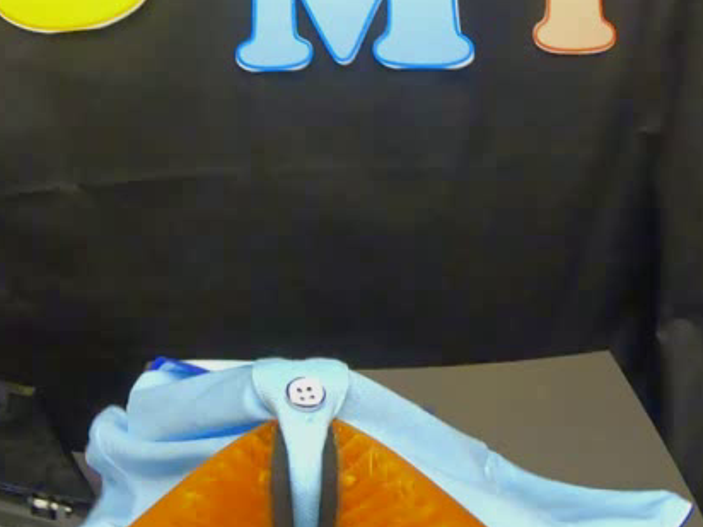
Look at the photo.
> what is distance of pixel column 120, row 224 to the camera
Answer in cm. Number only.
87.4
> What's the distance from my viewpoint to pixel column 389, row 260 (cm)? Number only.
100.4
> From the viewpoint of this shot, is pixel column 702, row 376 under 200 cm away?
yes
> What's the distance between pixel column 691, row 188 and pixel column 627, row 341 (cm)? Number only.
44.8
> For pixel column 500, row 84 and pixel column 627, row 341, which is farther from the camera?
pixel column 627, row 341
